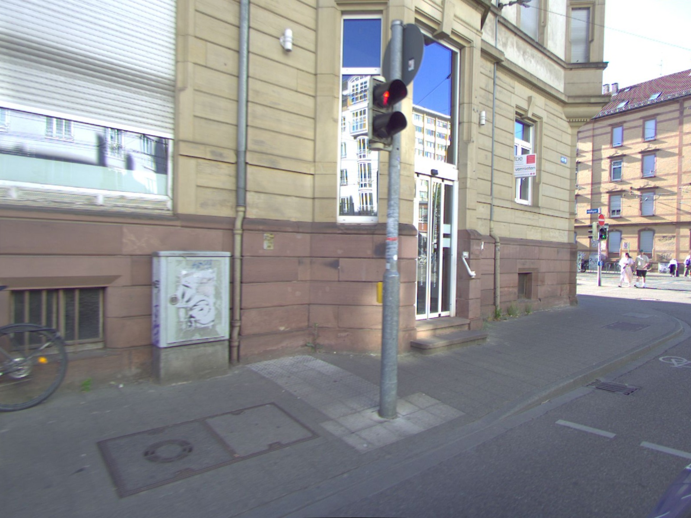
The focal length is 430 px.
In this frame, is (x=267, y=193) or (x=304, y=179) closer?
(x=267, y=193)

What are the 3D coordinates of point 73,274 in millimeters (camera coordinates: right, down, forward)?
(-2689, 149, 4306)

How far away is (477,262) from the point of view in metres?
7.04

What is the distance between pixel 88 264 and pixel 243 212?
1.77m

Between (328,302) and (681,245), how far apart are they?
4778 centimetres

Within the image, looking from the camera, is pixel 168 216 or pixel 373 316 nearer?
pixel 168 216

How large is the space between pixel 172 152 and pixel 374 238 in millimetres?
2752

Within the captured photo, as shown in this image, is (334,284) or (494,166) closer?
(334,284)

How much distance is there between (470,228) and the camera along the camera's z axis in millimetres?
7029

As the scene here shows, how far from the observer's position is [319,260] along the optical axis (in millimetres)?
5963

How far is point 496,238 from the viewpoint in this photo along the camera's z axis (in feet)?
29.9

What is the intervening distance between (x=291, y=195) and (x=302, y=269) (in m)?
0.99

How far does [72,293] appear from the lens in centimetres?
436

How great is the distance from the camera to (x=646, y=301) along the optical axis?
13.7 metres

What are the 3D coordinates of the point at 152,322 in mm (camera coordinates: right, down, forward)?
(-2081, 659, 4692)

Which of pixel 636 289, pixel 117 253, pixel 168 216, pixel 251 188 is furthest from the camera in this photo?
pixel 636 289

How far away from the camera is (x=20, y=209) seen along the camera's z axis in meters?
4.21

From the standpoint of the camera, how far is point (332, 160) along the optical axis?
6043 millimetres

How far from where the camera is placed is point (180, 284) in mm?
4582

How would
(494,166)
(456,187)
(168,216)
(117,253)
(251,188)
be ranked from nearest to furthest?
(117,253) < (168,216) < (251,188) < (456,187) < (494,166)

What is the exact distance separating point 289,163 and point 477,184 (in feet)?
10.7

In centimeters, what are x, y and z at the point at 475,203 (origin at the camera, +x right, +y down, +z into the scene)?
(218, -90, 713)

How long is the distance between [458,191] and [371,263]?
2.24 meters
